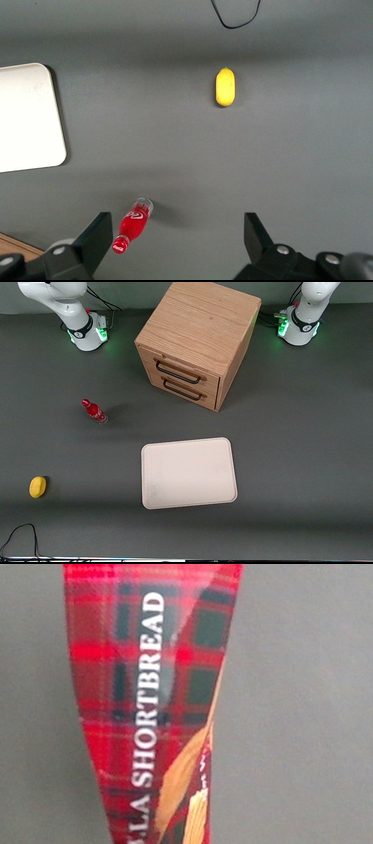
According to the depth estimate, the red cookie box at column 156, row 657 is 10.1 centimetres from the camera.
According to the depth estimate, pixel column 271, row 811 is 57.3 centimetres from the camera.
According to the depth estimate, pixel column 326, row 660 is 55.7 centimetres from the camera.
